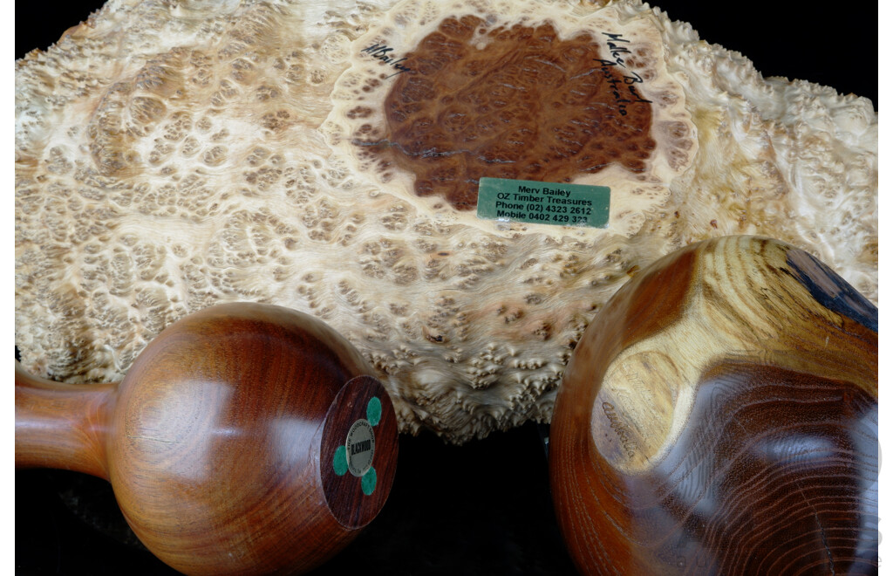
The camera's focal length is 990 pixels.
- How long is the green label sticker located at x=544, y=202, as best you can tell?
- ~5.4 centimetres
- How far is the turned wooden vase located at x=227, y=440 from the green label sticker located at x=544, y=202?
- ~16.1 centimetres
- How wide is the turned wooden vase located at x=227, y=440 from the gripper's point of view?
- ~9.1 centimetres
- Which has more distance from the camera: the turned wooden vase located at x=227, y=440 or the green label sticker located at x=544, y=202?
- The green label sticker
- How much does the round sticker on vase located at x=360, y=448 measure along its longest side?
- ~1.9 centimetres
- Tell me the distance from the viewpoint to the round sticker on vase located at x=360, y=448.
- ~34.4 centimetres
